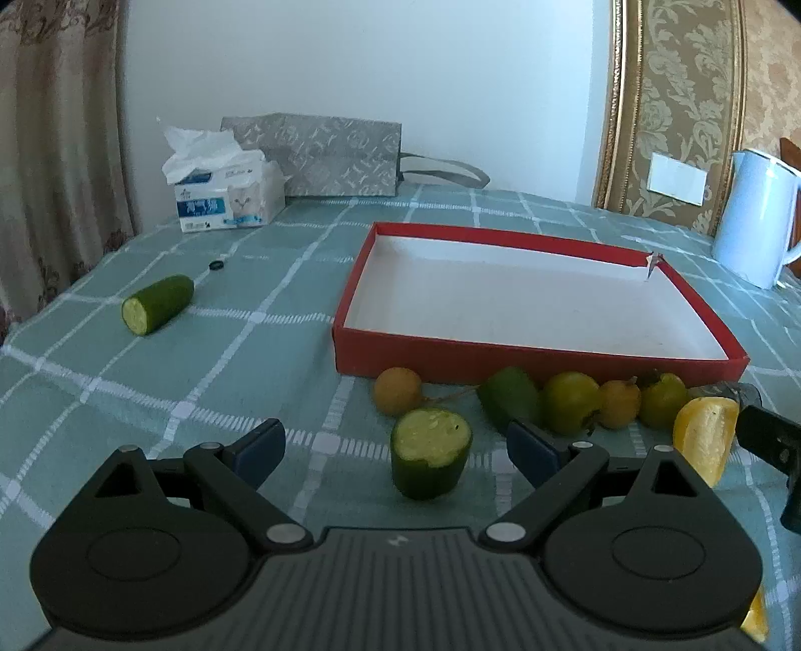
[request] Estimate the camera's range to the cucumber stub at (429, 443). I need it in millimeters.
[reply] 144 mm
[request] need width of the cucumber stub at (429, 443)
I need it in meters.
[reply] 0.032 m
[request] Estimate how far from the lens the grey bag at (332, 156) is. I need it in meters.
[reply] 0.520 m
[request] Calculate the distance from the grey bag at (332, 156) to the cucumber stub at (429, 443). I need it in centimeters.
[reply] 50.1 cm
